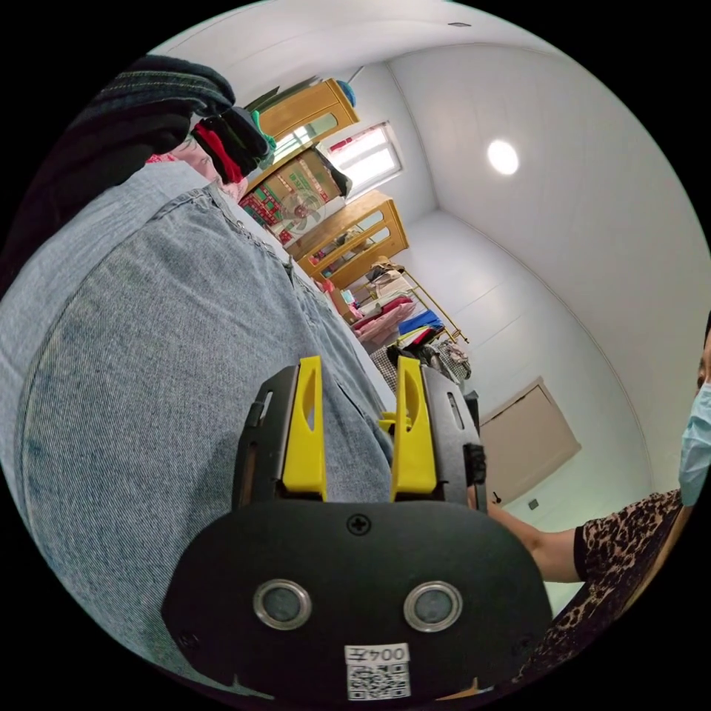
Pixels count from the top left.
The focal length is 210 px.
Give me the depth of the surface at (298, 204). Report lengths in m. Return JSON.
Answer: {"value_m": 1.65}
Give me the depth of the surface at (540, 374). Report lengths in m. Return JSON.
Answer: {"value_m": 1.93}
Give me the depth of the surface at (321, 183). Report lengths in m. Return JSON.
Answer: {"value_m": 1.81}
